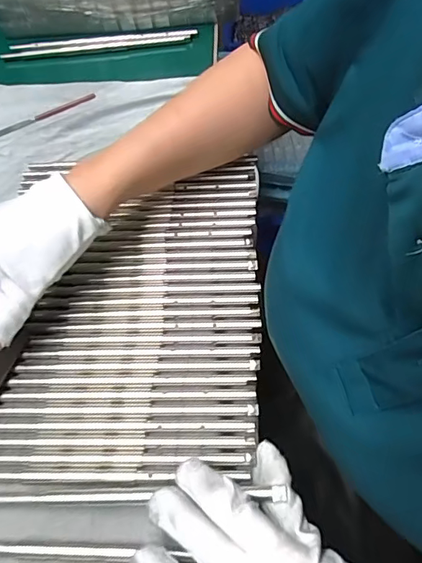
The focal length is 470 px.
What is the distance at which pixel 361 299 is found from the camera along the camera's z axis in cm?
24.0

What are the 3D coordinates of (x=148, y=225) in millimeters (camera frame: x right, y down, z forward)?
(-52, -51, 398)

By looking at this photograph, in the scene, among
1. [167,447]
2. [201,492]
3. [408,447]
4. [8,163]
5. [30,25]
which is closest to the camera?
[408,447]

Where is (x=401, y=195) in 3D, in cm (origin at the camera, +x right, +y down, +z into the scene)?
(8.0, -3.7, 19.0)

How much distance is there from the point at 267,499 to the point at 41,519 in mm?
142

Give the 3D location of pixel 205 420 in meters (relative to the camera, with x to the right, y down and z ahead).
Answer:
(-0.003, 0.091, 0.331)

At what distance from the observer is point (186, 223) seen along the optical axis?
0.397m

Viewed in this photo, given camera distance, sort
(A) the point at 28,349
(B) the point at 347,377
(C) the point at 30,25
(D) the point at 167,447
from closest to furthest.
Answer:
(B) the point at 347,377 < (D) the point at 167,447 < (A) the point at 28,349 < (C) the point at 30,25

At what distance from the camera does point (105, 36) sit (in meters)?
0.506

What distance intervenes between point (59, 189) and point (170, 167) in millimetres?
84

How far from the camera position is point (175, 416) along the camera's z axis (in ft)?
1.092

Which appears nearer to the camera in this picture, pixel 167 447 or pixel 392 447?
pixel 392 447

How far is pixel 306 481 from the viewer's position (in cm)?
37.7

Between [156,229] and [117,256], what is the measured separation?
39mm

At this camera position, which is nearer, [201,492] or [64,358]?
[201,492]

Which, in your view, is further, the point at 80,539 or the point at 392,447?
the point at 80,539

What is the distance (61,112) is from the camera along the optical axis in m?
0.468

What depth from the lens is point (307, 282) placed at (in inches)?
10.30

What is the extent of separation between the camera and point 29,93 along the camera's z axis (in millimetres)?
481

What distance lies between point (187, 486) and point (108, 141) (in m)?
0.318

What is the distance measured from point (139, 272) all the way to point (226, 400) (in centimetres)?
12.1

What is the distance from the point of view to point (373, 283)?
23.3cm

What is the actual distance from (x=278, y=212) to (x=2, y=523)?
67.7 centimetres
